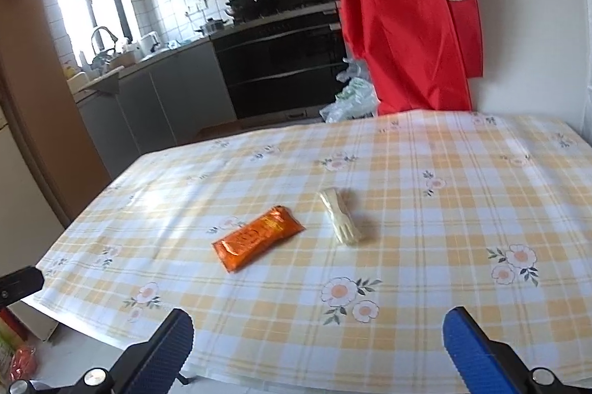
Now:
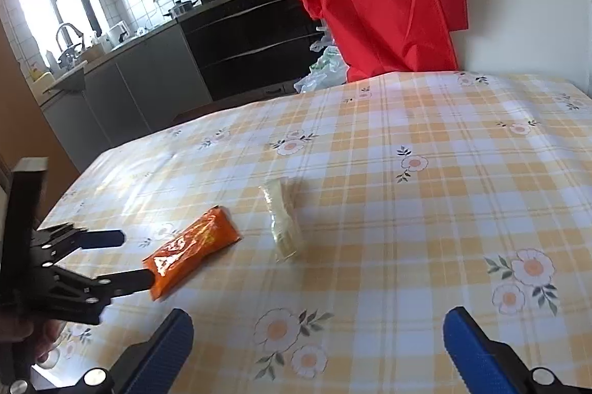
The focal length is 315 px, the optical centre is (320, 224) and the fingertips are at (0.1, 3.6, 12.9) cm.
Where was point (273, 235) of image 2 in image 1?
[333, 228]
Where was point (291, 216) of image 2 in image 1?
[347, 215]
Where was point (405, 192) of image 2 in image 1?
[429, 203]
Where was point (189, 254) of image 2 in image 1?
[261, 239]
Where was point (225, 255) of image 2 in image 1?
[291, 241]
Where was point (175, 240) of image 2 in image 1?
[244, 229]
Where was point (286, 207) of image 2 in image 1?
[341, 209]
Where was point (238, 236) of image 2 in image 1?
[301, 228]
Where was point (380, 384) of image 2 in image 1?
[416, 326]
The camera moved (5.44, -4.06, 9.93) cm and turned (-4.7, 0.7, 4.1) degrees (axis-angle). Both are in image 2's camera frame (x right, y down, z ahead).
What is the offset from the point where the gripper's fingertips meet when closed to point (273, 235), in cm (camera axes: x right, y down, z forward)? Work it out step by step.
Match in image 1: (333, 228)
Lens distortion: small
Corrected for the turn = (333, 228) rotated by (4.7, -0.7, -4.1) degrees = (329, 201)
Parallax in x = 329 − 273 = 56 px
Pixels from centre = 329 − 320 = 9 px
Depth = (focal length × move right − pixels from centre × move ahead) / parallax = (315 × 5.44 − 9 × 9.93) / 56 = (1713.6 − 89.37) / 56 = 1624.23 / 56 = 29.0 cm
Right of the camera = (x − centre x) × depth / focal length = (273 − 320) × 29.0 / 315 = -4.3 cm
Down from the camera = (y − centre y) × depth / focal length = (235 − 224) × 29.0 / 315 = 1.0 cm
Offset = (right, down, depth) − fingertips = (-4.3, 1.0, 29.0) − (0.1, 3.6, 12.9) = (-4.4, -2.6, 16.1) cm
Between the fingers? no
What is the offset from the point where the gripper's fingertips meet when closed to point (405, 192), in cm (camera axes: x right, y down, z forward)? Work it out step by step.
Match in image 1: (429, 203)
Lens distortion: small
Corrected for the turn = (429, 203) rotated by (4.7, -0.7, -4.1) degrees = (423, 169)
Parallax in y = 169 − 192 = -23 px
Pixels from centre = 169 − 224 = -55 px
Depth = (focal length × move down − pixels from centre × move ahead) / parallax = (315 × (-4.06) − (-55) × 9.93) / (-23) = (-1278.9 − (-546.15)) / (-23) = -732.75 / (-23) = 31.9 cm
Right of the camera ≈ 8.9 cm
Down from the camera ≈ -3.4 cm
Offset = (right, down, depth) − fingertips = (8.9, -3.4, 31.9) − (0.1, 3.6, 12.9) = (8.8, -7.0, 19.0) cm
Between the fingers? no
